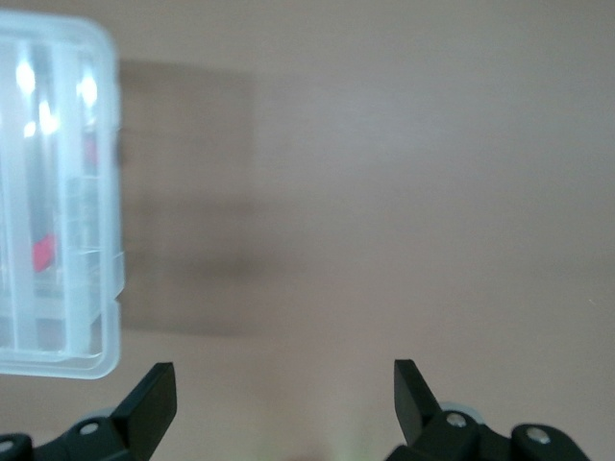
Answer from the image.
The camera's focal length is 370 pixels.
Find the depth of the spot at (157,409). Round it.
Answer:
5in
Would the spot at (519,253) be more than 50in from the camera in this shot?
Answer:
no
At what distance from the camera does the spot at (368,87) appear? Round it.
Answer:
22in
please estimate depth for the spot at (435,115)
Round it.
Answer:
22in
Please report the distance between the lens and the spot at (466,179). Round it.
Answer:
23in
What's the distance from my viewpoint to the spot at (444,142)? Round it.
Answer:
22in
